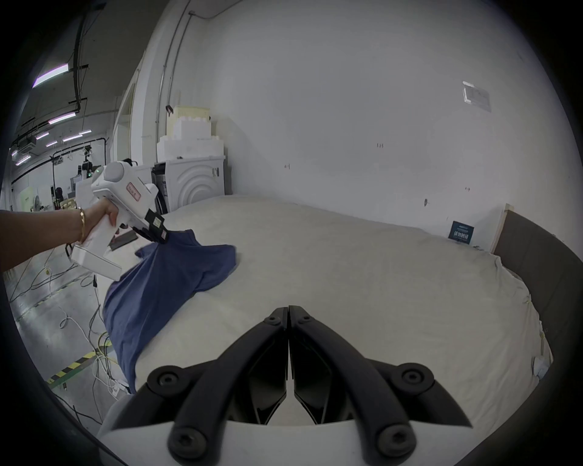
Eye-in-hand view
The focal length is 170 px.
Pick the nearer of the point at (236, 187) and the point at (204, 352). the point at (204, 352)
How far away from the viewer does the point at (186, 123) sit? 97.3 cm
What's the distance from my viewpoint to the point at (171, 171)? 96.0 cm
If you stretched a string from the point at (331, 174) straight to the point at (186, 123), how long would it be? 114.5 cm
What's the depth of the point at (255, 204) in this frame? 110.6 cm
